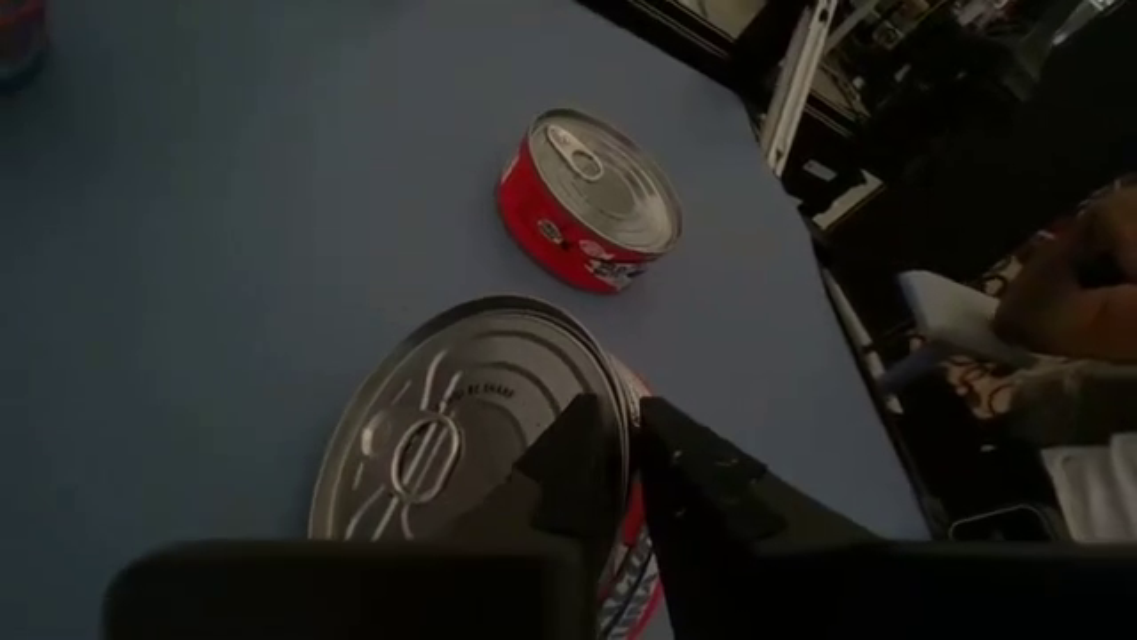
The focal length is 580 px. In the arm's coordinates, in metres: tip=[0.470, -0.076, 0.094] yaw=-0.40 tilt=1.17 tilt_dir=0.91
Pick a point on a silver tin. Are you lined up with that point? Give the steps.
Silver tin: pixel (610, 185)
Going straight down, the gripper lands at: (452, 568)
Gap right in the picture: about 0.033 m
Gap up in the picture: about 0.163 m
Picture right, in the arm's axes = (cos(yaw), sin(yaw)) = (cos(-0.40), sin(-0.40)) = (0.921, -0.389)
Picture up, in the arm's axes = (-sin(yaw), cos(yaw)) = (0.389, 0.921)
Move = gap right * picture right + gap up * picture up = 0.033 * (0.921, -0.389) + 0.163 * (0.389, 0.921) = (0.094, 0.137) m
New position = tip + move = (0.470, -0.076) + (0.094, 0.137) = (0.564, 0.061) m
Length of the move = sqrt(0.094^2 + 0.137^2) = 0.166 m
Lined up (within 0.02 m)? 0.166 >= 0.02, so no
